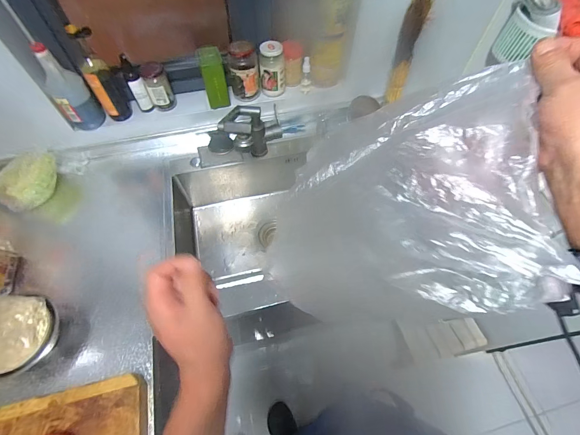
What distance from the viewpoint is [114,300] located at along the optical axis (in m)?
0.692

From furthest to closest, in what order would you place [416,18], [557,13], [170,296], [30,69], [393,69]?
[393,69] → [416,18] → [30,69] → [557,13] → [170,296]

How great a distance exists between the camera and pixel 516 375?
131.9cm

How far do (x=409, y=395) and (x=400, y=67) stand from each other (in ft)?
5.005

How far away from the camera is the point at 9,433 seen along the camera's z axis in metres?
0.539

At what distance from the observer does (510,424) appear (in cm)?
128.9

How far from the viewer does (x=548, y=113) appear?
0.267 meters

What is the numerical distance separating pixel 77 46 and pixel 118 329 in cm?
66.5

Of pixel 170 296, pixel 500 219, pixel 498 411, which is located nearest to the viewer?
pixel 500 219

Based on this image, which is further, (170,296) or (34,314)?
(34,314)

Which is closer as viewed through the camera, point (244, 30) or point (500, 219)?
point (500, 219)

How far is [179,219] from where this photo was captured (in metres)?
0.846

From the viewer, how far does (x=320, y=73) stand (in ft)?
2.932

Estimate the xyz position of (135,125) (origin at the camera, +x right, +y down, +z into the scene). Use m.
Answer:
(-0.451, -0.269, 0.858)

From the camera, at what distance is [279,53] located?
0.829 metres

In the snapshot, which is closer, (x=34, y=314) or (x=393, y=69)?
(x=34, y=314)

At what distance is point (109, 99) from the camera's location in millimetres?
785

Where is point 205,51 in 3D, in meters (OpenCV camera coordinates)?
(-0.226, -0.445, 0.792)

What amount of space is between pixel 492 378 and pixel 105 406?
155.4cm

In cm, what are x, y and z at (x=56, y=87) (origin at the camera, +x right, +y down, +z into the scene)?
(-56.6, -31.7, 71.6)

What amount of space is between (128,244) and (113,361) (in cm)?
47.1

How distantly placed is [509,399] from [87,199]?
1.865 metres

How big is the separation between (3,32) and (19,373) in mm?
716
